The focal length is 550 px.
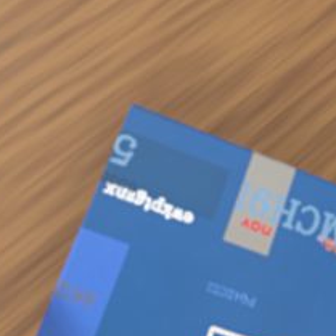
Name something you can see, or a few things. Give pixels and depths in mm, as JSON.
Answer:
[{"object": "box", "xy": [241, 294], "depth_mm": 149}]

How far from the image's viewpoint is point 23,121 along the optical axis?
0.17m

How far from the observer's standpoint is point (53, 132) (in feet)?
0.56

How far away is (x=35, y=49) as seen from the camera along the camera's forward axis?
17.1 centimetres

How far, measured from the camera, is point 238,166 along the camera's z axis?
0.15 meters

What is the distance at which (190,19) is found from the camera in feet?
0.58

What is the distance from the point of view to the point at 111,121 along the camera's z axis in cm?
17.1

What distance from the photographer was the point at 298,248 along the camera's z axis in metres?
0.15
